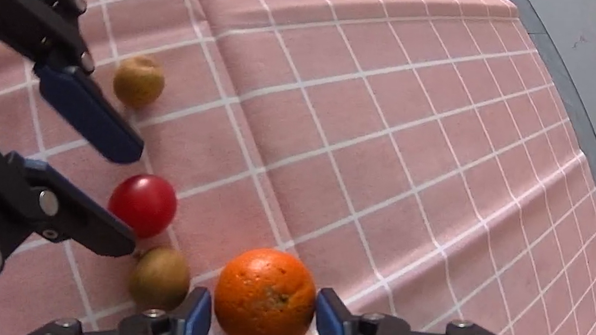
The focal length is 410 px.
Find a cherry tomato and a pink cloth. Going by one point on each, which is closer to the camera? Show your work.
Cherry tomato: at (142, 201), depth ≈ 15.6 cm
Pink cloth: at (358, 109), depth ≈ 22.8 cm
Depths: 15.6 < 22.8
Answer: cherry tomato
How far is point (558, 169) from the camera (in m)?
0.293
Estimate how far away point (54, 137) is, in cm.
16.9
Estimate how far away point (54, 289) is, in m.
0.155
